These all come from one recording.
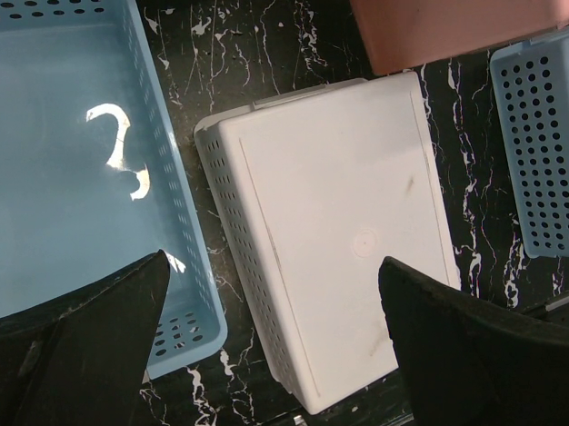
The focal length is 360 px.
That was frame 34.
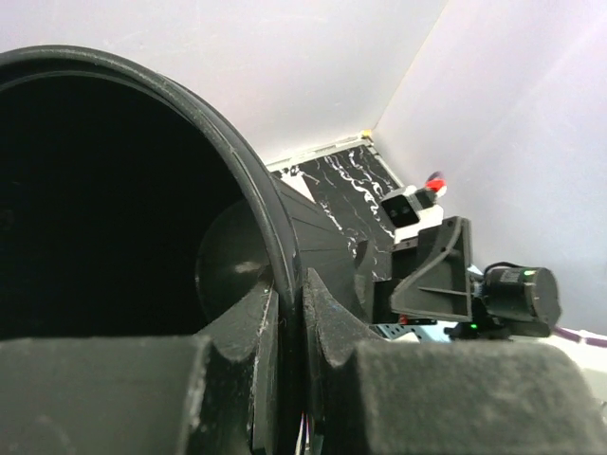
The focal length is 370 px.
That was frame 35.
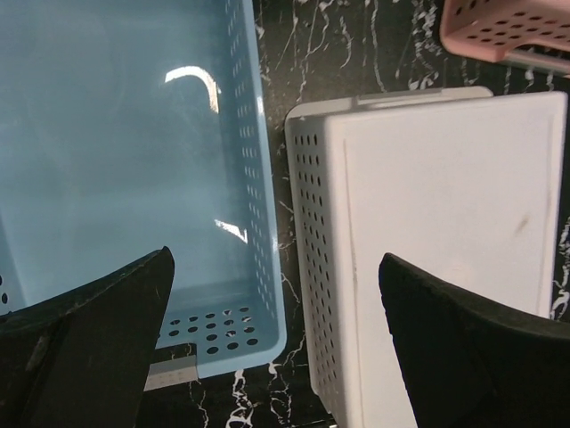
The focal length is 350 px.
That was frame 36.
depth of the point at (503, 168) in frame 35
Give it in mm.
721 mm
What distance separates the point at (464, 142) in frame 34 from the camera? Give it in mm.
457 mm
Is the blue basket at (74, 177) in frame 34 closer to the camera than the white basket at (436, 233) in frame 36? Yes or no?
no
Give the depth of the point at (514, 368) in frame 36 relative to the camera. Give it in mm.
63 mm
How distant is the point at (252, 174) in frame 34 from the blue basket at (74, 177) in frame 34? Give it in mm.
158 mm
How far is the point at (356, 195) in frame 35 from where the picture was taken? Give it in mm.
827 mm
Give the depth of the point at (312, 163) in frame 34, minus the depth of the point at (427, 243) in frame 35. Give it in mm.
-91 mm
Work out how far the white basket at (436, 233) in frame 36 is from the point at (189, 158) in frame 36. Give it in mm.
201 mm
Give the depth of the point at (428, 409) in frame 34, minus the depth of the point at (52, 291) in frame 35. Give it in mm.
-93 mm
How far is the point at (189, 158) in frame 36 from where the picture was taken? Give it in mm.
286 mm
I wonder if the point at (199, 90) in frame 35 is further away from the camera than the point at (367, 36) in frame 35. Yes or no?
no
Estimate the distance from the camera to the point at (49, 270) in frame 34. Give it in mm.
298 mm
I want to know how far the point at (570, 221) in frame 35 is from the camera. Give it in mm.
652 mm
